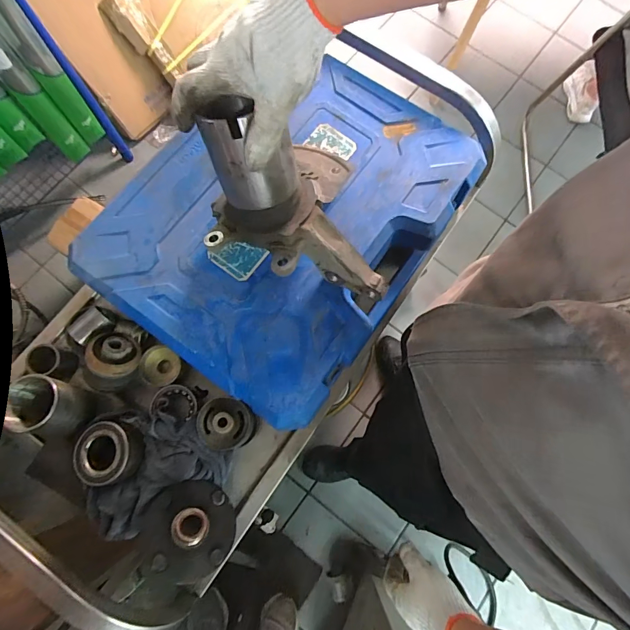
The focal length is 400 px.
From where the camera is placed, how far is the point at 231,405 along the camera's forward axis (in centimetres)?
56.2

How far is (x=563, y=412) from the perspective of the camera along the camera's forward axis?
215 millimetres

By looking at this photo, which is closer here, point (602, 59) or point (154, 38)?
point (602, 59)

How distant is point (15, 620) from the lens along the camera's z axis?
0.494 meters

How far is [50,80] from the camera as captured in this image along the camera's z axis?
1177 mm

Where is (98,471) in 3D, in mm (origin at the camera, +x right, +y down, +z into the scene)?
(-288, 208, 526)

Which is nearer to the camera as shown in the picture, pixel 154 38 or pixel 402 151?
pixel 402 151

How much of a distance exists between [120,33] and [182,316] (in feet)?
4.837

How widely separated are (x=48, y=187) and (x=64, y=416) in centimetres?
131.0

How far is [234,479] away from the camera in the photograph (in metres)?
0.592

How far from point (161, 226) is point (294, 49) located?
322 mm

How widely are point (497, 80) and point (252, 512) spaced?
192.3cm

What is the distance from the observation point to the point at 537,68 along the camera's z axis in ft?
5.417

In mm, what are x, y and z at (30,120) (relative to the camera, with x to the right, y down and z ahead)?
(-850, -582, 1183)

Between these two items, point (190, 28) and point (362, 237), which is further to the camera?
point (190, 28)

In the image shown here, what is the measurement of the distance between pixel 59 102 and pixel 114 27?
16.61 inches

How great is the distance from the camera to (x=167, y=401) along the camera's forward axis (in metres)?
0.596

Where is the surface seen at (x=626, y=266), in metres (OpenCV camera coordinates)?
(0.141, -0.022, 0.179)

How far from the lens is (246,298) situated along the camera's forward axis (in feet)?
1.726

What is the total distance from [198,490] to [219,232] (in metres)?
0.355

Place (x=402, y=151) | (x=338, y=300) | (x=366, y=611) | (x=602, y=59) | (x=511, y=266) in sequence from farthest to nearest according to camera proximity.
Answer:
1. (x=602, y=59)
2. (x=366, y=611)
3. (x=402, y=151)
4. (x=338, y=300)
5. (x=511, y=266)

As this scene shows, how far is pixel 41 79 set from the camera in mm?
1152

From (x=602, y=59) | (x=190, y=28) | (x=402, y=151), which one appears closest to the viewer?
(x=402, y=151)
